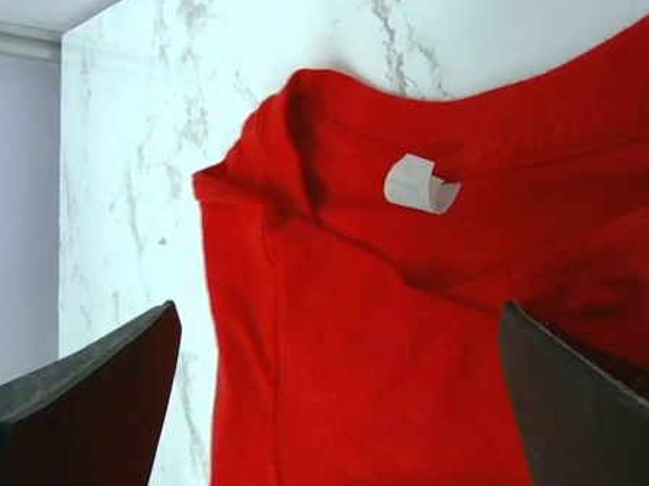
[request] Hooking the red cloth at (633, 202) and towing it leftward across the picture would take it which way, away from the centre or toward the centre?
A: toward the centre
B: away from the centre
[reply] A
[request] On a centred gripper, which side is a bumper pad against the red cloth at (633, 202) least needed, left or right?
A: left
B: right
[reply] A
